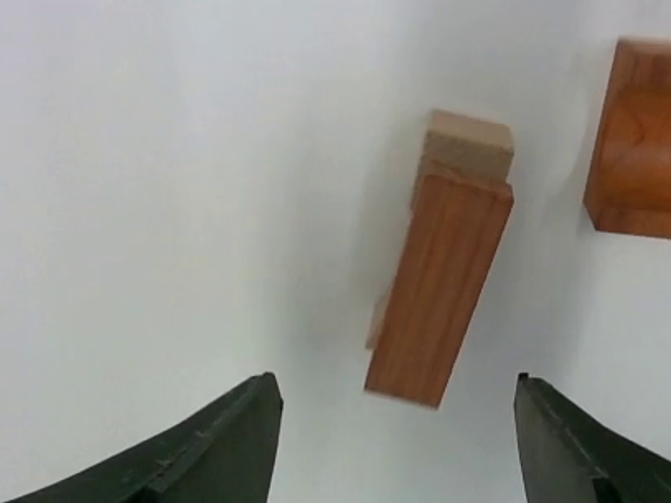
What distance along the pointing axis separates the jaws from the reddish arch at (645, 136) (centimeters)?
Around 10.6 centimeters
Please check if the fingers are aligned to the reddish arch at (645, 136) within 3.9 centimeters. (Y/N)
N
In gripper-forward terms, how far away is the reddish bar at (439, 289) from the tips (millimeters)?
Around 64 millimeters
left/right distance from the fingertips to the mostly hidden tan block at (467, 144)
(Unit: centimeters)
Right: 2.2 centimeters
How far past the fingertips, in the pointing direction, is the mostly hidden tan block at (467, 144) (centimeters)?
Around 9.3 centimeters
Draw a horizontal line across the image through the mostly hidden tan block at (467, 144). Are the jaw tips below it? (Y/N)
Y
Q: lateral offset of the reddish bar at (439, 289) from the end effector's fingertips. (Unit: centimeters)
Right: 1.3 centimeters
